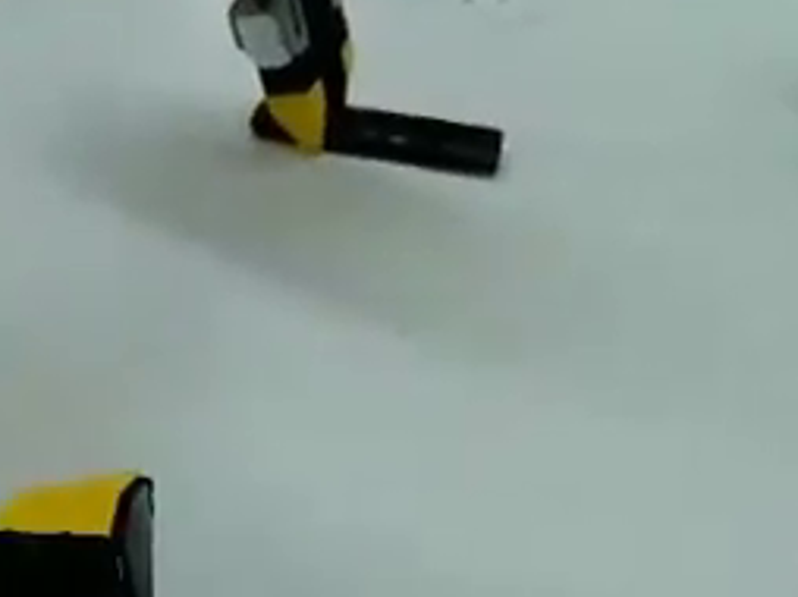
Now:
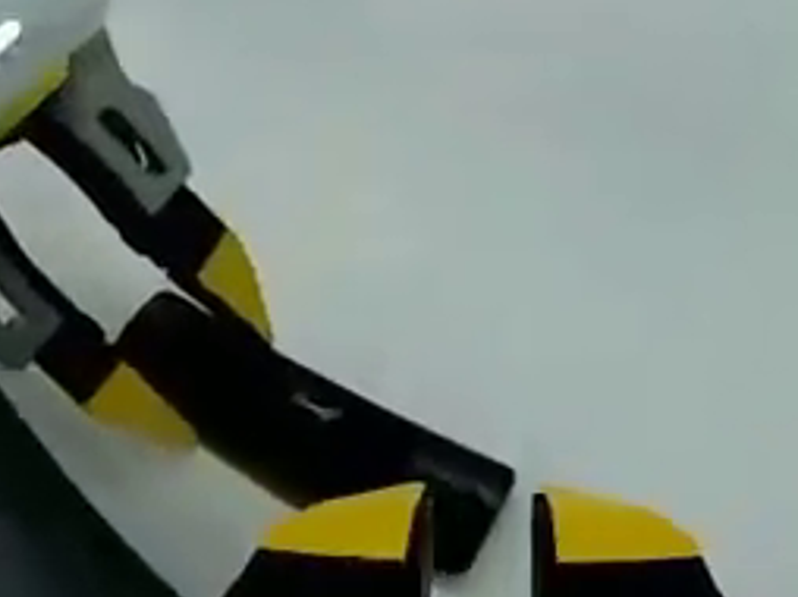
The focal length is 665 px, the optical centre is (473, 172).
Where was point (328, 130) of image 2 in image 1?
[127, 243]
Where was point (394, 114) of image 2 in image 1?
[187, 230]
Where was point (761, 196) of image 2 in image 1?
[525, 298]
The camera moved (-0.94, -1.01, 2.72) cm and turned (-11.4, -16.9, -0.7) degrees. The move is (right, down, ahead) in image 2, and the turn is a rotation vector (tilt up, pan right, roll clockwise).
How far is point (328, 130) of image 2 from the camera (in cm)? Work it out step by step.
Match in image 1: (127, 243)
Lens distortion: too large to triangulate
Depth by eye: about 30.7 cm
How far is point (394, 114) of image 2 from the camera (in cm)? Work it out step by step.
Match in image 1: (187, 230)
Lens distortion: too large to triangulate
Depth by eye: about 31.1 cm
